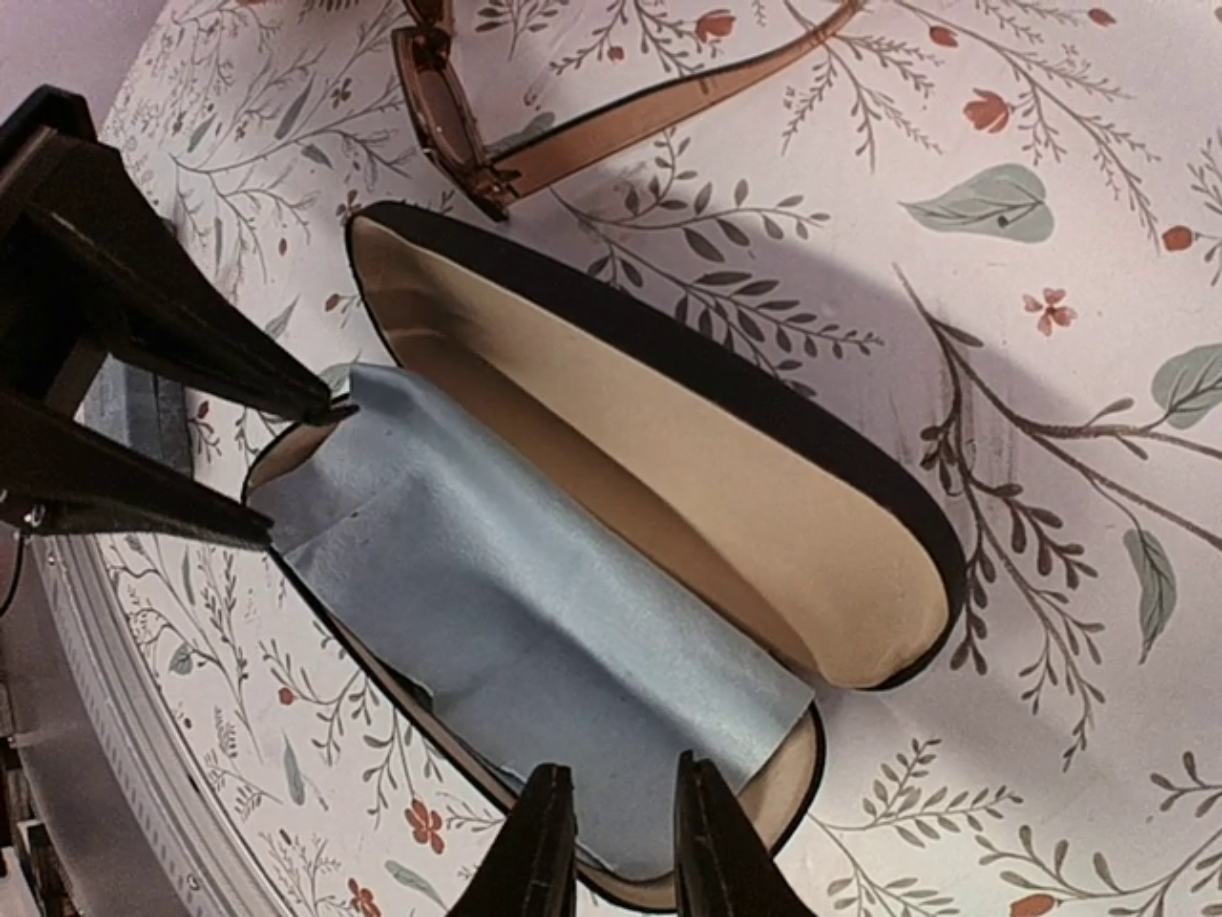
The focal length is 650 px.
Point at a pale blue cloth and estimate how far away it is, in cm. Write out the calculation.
Location: (554, 648)
Edges: (437, 717), (595, 520)
Size in pixels = √((595 − 437)² + (717 − 520)²) = 253 px
Actual size ≈ 5.4 cm
Depth = focal length × actual size / size in pixels = 650 × 5.4 / 253 = 13.9 cm
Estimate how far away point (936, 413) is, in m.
0.125
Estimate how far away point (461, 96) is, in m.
0.188
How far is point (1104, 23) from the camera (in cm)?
10.4
